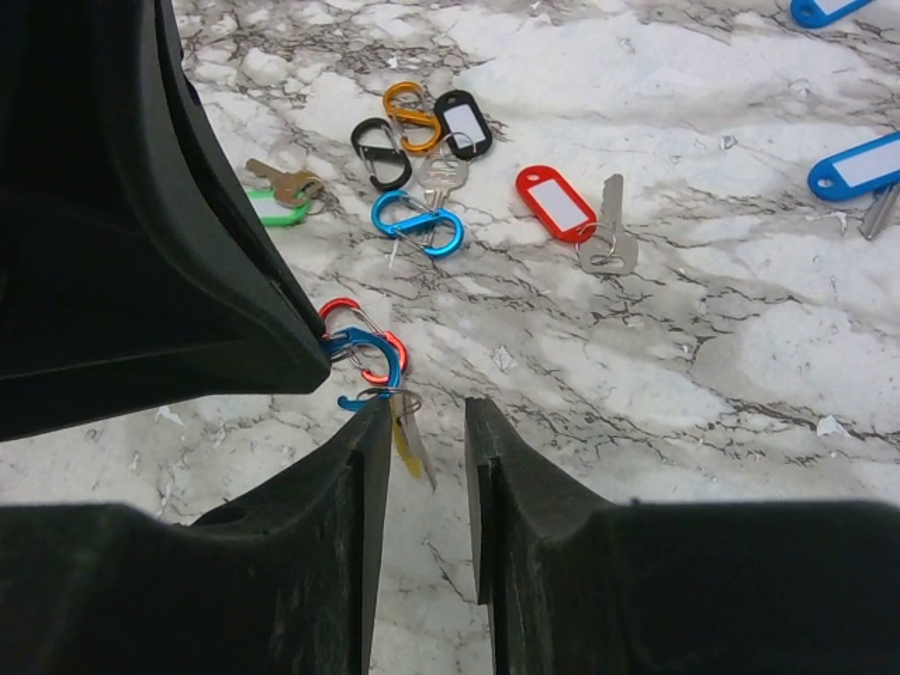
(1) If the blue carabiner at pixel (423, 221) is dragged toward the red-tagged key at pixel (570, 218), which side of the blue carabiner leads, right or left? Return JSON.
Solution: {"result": "right"}
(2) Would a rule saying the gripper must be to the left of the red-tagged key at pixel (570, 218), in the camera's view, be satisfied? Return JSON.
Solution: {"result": "yes"}
